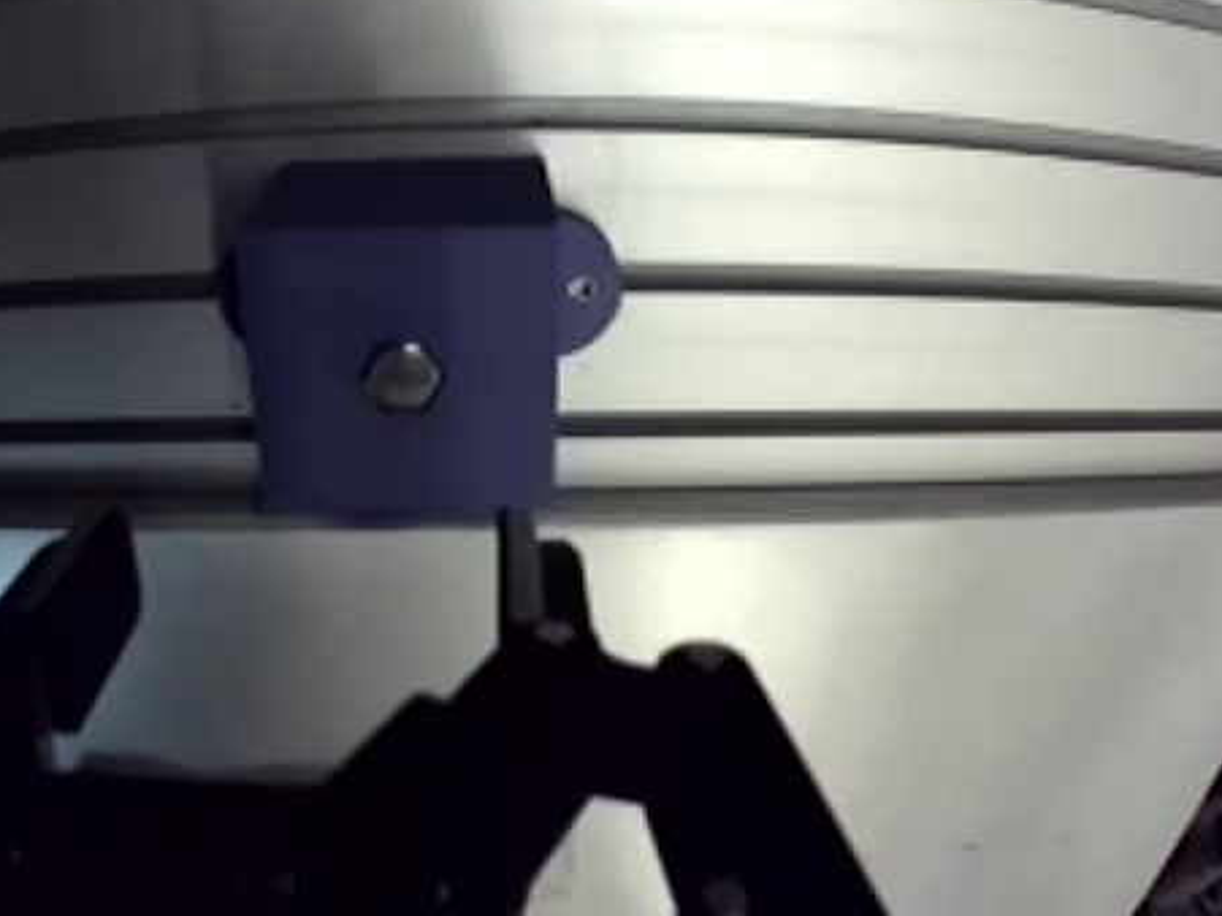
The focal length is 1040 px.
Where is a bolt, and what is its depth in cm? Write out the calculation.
Position in the image: (402, 380)
Edges: (378, 352), (428, 402)
Span in the image = √((428 − 378)² + (402 − 352)²) = 71 px
Physical span ≈ 1.7 cm
Depth = focal length × physical span / span in the image = 1040 × 1.7 / 71 = 24.9 cm
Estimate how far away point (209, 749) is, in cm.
38.5
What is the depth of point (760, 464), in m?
0.34
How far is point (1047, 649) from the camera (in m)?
0.37
